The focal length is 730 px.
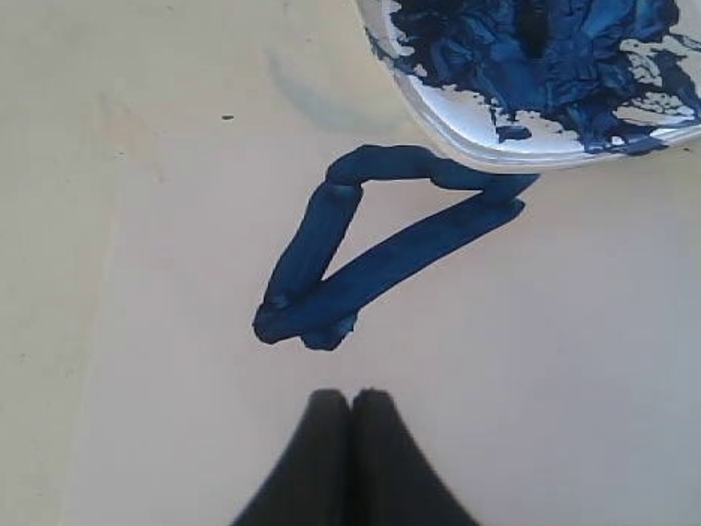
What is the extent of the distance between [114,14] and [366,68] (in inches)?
6.41

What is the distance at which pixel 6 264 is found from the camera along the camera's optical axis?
0.369 metres

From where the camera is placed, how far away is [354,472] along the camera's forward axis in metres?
0.091

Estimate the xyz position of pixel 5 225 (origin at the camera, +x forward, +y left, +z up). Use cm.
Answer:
(38.1, 17.8, 1.9)

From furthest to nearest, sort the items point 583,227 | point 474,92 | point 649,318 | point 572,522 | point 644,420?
1. point 474,92
2. point 583,227
3. point 649,318
4. point 644,420
5. point 572,522

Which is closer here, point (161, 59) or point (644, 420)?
point (644, 420)

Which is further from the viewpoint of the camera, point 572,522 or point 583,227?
point 583,227

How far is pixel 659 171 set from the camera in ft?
1.348

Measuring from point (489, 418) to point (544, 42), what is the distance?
0.778ft

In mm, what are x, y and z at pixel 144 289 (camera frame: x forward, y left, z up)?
(365, 102, -13)

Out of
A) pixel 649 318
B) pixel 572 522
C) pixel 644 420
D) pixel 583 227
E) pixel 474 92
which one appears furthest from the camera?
pixel 474 92

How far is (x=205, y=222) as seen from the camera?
0.386 meters

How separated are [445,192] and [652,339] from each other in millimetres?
126

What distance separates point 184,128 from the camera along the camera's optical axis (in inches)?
16.42

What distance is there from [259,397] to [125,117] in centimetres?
18.8

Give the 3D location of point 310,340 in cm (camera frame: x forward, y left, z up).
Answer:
(35.3, 1.9, -3.7)

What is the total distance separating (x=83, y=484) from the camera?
31.6cm

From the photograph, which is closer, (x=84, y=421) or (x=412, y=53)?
(x=84, y=421)

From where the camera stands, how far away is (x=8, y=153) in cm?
40.4

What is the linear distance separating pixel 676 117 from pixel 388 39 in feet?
0.557

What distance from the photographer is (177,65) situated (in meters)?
0.441

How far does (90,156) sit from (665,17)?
35.3 cm

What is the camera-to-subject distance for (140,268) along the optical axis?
0.371 m
